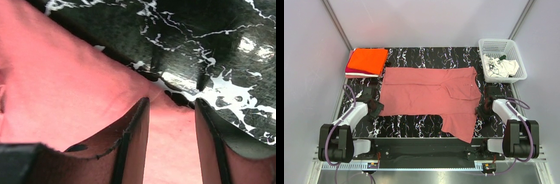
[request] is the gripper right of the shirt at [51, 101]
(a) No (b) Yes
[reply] b
